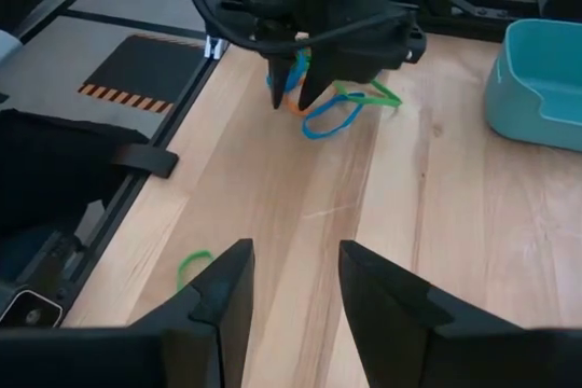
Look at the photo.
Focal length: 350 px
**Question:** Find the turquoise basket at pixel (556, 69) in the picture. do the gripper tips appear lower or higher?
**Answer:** The gripper tips are lower in the picture.

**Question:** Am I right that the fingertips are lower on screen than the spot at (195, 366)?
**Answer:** No.

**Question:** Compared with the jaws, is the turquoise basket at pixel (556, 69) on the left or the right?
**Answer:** Easy: right.

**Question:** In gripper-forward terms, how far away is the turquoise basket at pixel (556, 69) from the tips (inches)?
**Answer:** Something like 10in.

